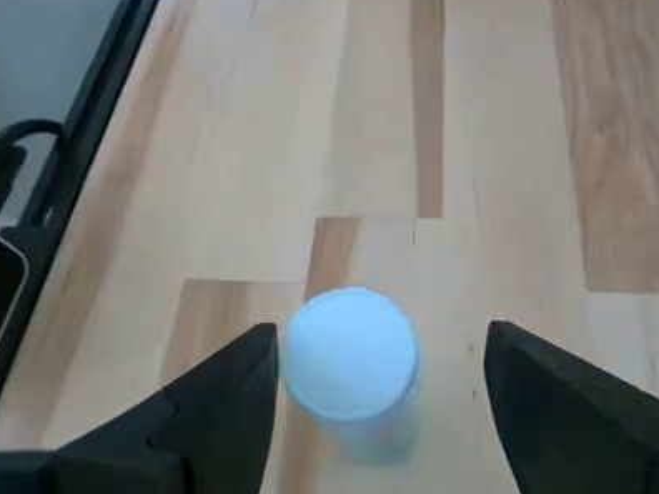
For this image, determine the depth of the upright teal bottle at (353, 356). (Unit: centimetres) Return JSON. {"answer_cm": 10.4}
